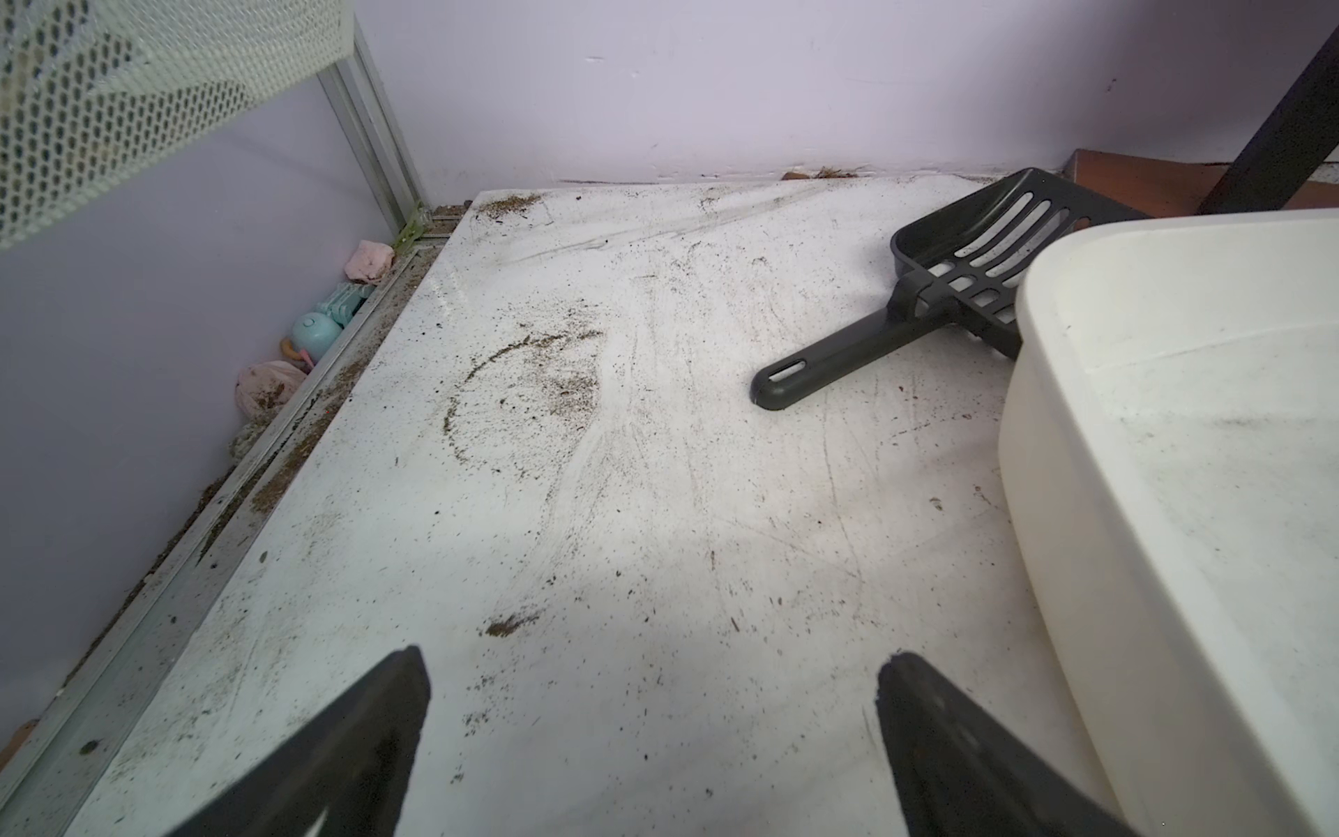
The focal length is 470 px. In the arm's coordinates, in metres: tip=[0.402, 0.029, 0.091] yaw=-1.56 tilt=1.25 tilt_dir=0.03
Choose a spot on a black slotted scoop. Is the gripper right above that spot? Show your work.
Black slotted scoop: at (942, 290)
Going straight down, the gripper lands at: (676, 763)
Gap right in the picture ≈ 0.145 m
Gap up in the picture ≈ 0.183 m
Picture right, in the arm's axes = (cos(yaw), sin(yaw)) = (cos(-1.56), sin(-1.56)) = (0.011, -1.000)
Picture up, in the arm's axes = (-sin(yaw), cos(yaw)) = (1.000, 0.011)
Move = gap right * picture right + gap up * picture up = 0.145 * (0.011, -1.000) + 0.183 * (1.000, 0.011) = (0.185, -0.143) m
Goal = tip + move = (0.402, 0.029) + (0.185, -0.143) = (0.587, -0.114) m
Length of the move = sqrt(0.185^2 + (-0.143)^2) = 0.234 m
Lined up (within 0.02 m)? 0.234 >= 0.02, so no
